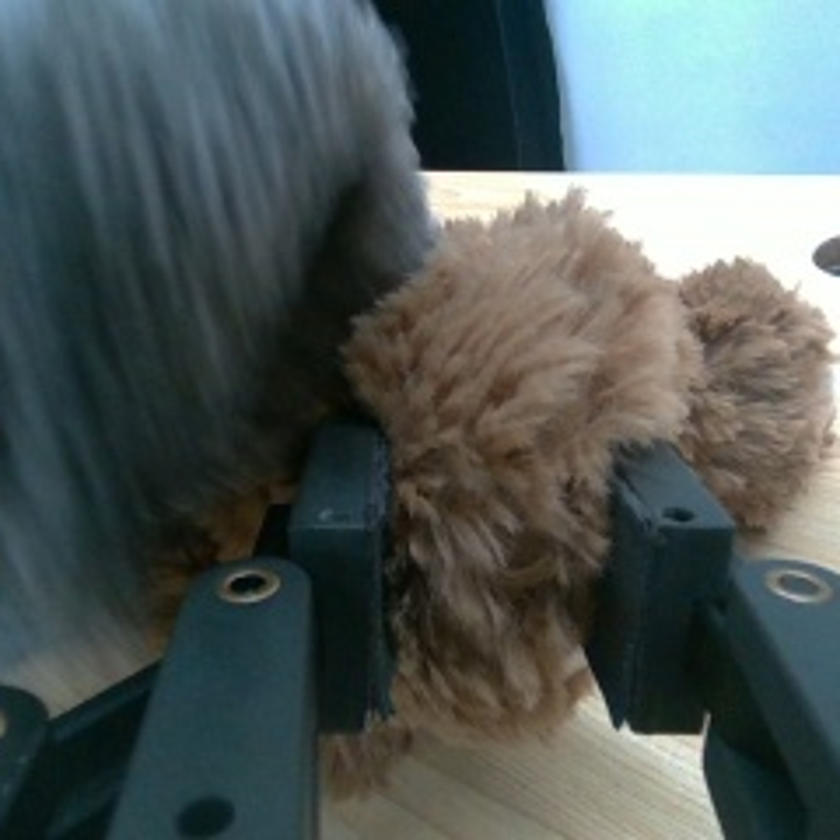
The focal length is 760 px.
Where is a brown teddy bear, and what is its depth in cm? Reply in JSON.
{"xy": [540, 358], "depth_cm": 9.1}
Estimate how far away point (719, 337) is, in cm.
18.6
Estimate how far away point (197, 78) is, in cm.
9.2
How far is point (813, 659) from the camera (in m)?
0.060
